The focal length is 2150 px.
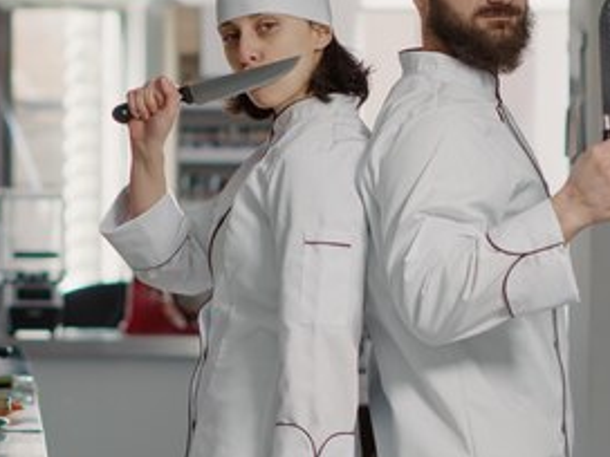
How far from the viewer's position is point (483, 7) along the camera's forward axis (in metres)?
2.51

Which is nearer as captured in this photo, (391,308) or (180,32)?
(391,308)

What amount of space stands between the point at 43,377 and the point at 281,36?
3882 mm

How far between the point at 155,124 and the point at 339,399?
1.51 feet

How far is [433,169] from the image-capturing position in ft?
7.90

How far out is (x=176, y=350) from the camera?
21.0 feet

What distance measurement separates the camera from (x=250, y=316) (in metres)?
2.55

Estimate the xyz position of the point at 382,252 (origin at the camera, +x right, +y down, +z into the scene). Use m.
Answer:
(0.09, 0.03, 2.44)

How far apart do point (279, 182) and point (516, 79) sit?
842 cm

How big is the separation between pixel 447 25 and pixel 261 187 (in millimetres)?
289

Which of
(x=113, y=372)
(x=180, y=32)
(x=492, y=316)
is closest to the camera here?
(x=492, y=316)

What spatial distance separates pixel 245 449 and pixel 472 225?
15.1 inches

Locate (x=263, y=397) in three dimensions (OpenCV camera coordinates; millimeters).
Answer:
(-49, 199, 2525)

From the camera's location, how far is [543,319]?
2499 mm

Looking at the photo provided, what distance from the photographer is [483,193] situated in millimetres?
2443

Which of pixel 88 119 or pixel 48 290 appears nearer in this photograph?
pixel 48 290

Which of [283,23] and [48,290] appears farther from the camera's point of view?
[48,290]

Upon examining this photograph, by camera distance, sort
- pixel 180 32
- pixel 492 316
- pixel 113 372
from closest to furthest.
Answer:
pixel 492 316 → pixel 113 372 → pixel 180 32

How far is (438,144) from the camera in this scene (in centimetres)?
243

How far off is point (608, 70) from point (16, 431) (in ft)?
3.43

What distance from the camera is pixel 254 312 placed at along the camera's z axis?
8.37 ft

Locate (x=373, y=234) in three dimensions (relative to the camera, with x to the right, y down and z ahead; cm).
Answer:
(8, 1, 249)

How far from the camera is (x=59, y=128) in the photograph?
35.7ft
